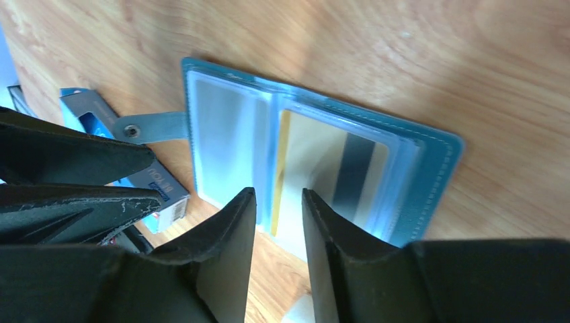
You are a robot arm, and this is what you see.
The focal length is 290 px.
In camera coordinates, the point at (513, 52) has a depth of 8.9 cm.
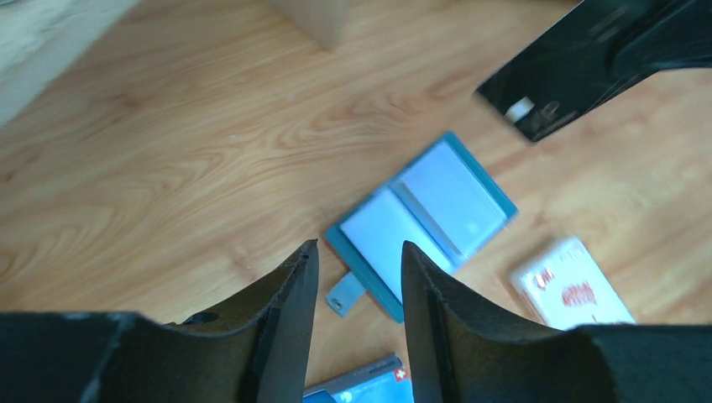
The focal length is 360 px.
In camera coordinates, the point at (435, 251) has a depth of 32.8 cm.
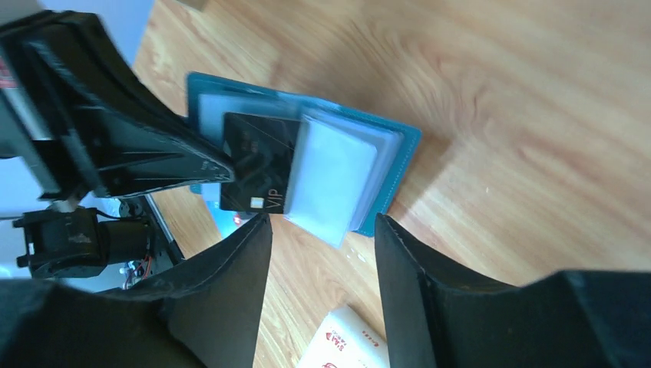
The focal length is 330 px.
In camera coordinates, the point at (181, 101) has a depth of 46.6 cm.
